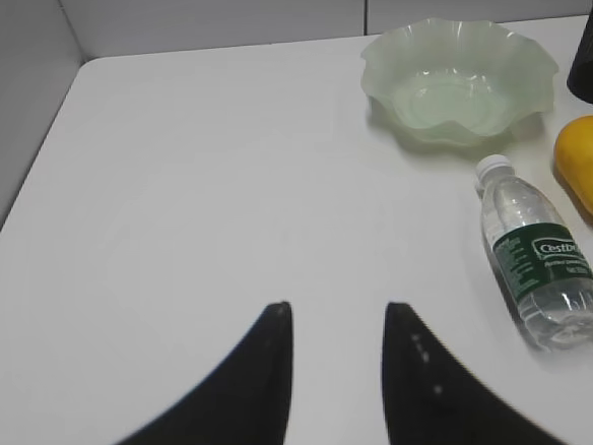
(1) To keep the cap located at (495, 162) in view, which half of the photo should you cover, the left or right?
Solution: left
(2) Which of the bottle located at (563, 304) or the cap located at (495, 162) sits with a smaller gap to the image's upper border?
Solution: the cap
